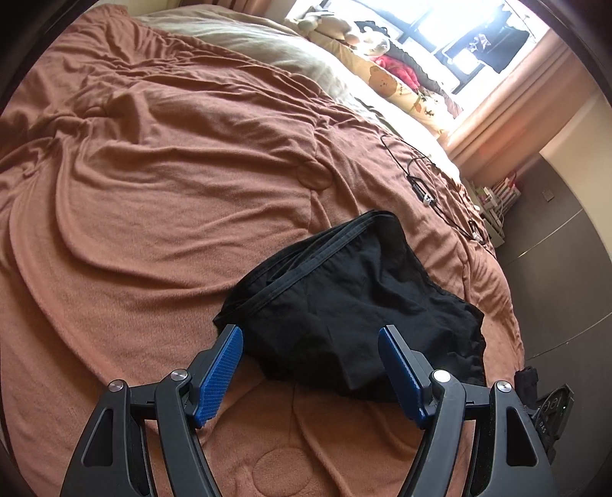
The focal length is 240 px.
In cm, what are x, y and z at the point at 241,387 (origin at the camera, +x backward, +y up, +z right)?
(-16.4, -9.7, -5.3)

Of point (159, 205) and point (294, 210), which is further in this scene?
point (294, 210)

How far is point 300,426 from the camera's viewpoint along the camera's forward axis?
0.166 m

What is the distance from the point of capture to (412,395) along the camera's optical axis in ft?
0.224

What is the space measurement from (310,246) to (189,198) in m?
0.146

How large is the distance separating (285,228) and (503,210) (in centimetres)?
181.0

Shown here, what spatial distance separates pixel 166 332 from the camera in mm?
157

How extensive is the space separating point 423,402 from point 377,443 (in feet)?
0.626

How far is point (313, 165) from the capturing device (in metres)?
0.329

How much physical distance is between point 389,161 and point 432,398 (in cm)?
54.5

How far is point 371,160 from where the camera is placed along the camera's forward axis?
0.455 m

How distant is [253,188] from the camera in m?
0.270

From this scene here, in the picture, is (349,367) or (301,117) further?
(301,117)

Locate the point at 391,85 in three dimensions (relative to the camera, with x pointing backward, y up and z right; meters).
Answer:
(-1.026, 1.054, 0.491)

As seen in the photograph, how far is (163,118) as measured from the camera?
24.8cm

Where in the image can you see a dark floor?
(555, 268)

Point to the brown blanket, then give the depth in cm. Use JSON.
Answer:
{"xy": [153, 184], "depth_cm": 21.2}

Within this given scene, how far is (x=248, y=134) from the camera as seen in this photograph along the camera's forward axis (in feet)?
0.997
